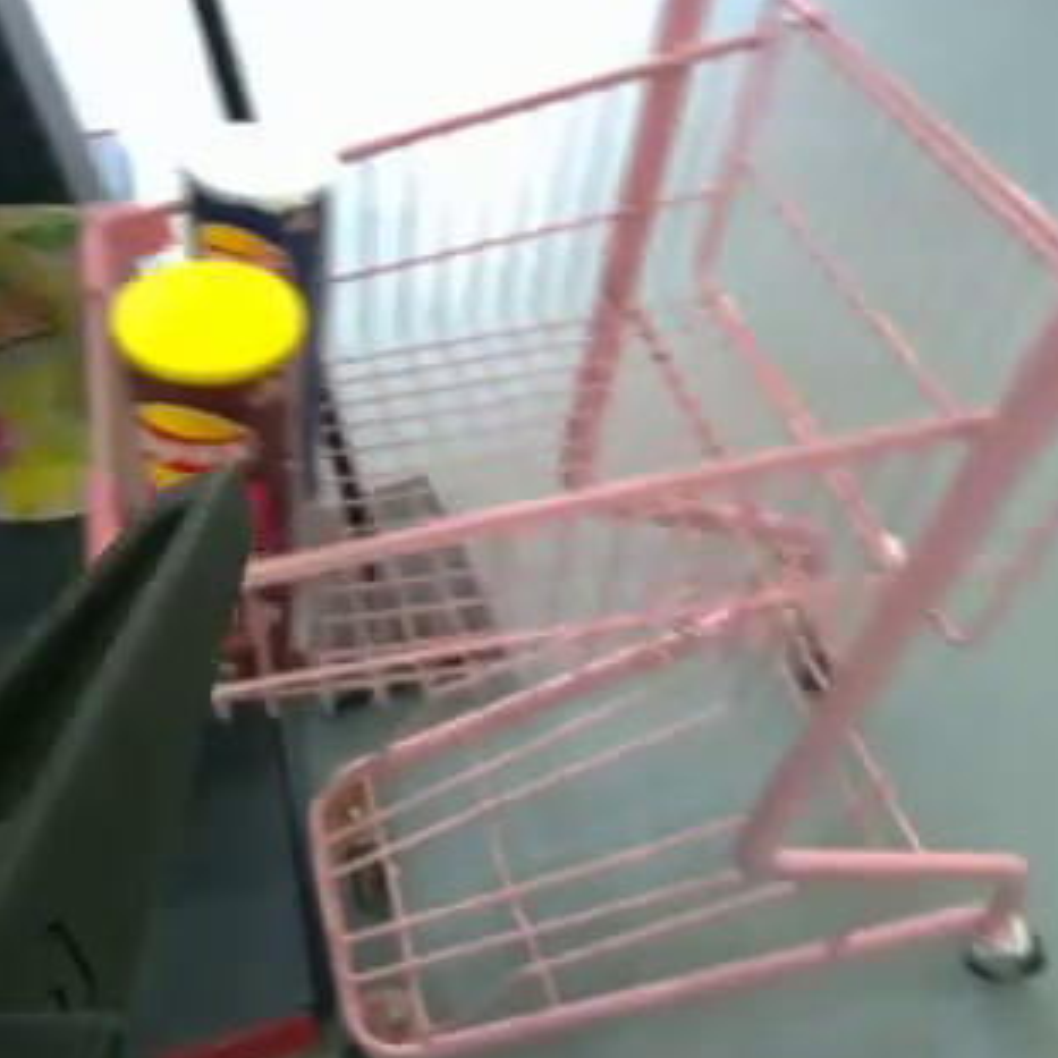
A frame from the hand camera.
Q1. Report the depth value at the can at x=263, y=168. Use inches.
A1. about 19.6 inches

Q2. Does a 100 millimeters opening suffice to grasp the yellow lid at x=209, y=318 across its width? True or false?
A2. true

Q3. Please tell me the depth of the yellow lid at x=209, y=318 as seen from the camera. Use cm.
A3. about 41.0 centimeters

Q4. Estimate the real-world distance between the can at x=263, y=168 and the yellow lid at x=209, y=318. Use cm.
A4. about 12.2 centimeters

